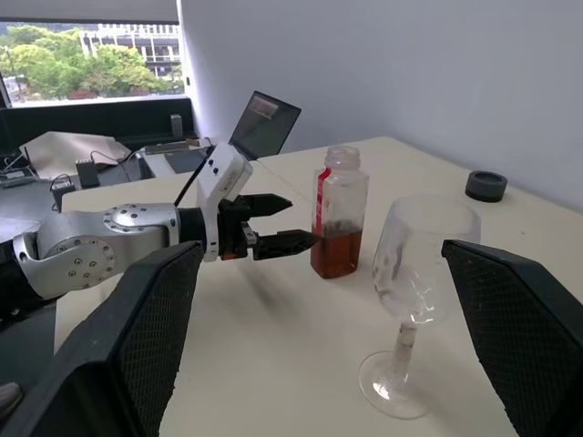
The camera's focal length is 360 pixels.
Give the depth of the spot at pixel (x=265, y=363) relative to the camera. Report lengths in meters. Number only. 0.331
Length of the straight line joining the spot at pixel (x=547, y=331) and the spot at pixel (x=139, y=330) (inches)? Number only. 2.9
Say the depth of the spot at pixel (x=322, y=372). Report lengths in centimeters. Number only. 32.3
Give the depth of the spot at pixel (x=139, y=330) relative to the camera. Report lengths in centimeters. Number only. 6.3
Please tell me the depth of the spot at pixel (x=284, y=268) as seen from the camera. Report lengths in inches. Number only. 17.8
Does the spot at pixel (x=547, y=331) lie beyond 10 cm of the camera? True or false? False
